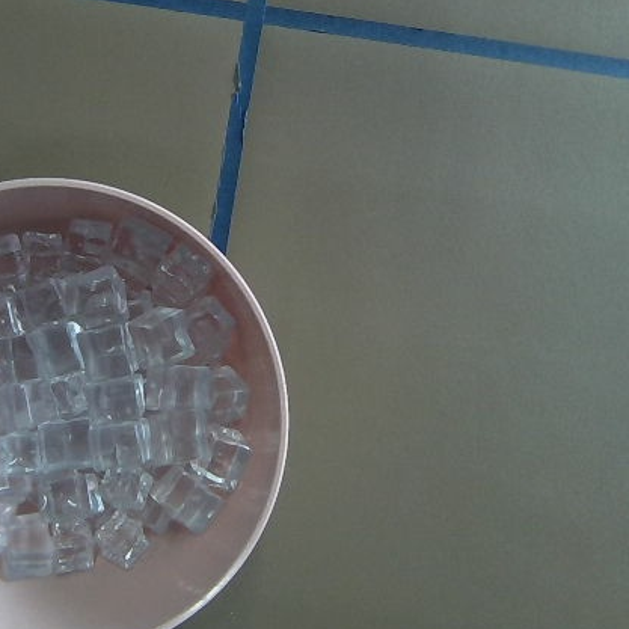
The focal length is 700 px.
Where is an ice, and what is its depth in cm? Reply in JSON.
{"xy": [121, 539], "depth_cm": 34.7}
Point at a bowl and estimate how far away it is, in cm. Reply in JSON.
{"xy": [104, 607], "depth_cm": 32.8}
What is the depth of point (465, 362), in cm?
38.6
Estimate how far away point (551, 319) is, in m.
0.386
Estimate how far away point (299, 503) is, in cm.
38.8
